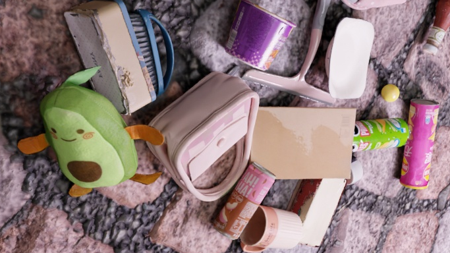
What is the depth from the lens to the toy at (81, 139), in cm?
90.2
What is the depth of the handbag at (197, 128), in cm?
108.0
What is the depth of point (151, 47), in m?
0.942
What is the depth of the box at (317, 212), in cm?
129.2
